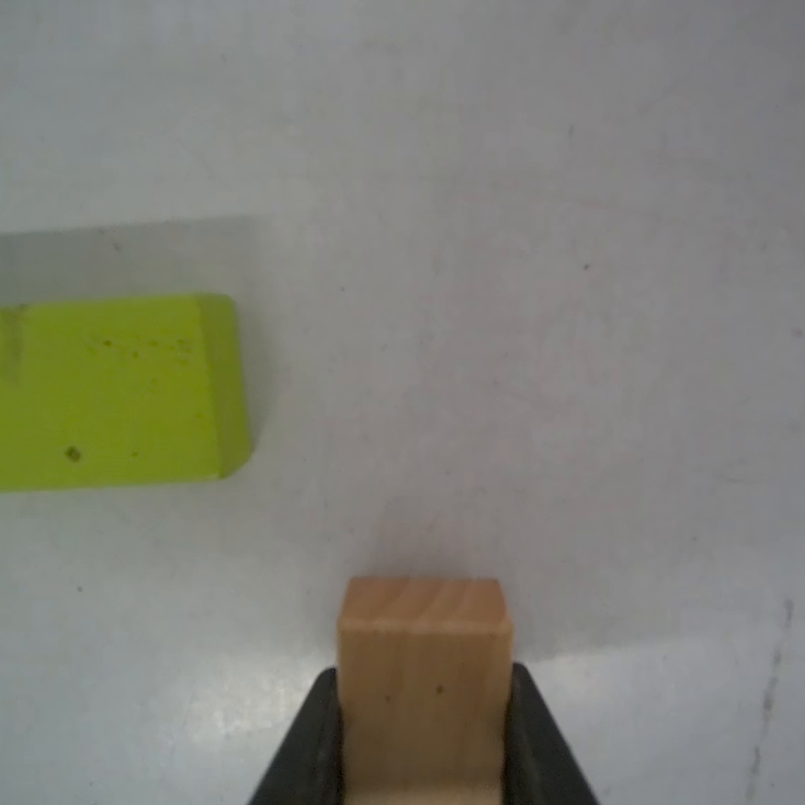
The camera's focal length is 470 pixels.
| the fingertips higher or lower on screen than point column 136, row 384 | lower |
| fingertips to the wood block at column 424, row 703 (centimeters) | 1.7 |
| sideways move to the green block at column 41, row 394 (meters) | 0.063 left |
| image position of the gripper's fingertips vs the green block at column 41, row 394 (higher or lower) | lower |
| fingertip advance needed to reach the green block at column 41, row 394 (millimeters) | 8 |
